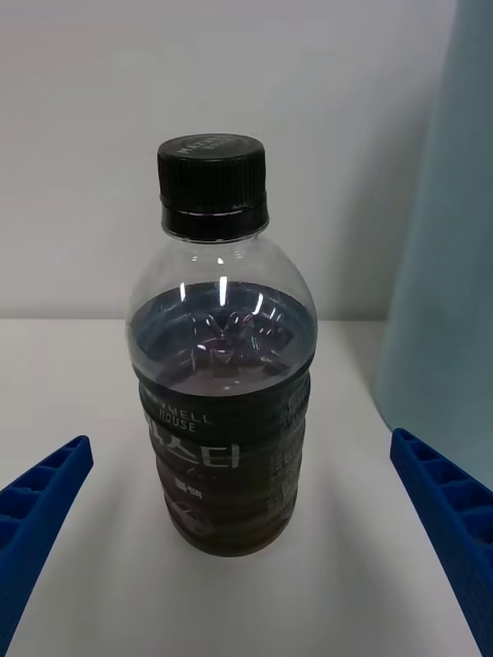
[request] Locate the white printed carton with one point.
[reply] I don't see the white printed carton anywhere in the frame.
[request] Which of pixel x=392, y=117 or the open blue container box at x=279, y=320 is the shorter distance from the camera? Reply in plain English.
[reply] I can't see the open blue container box here.
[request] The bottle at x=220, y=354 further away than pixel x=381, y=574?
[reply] No
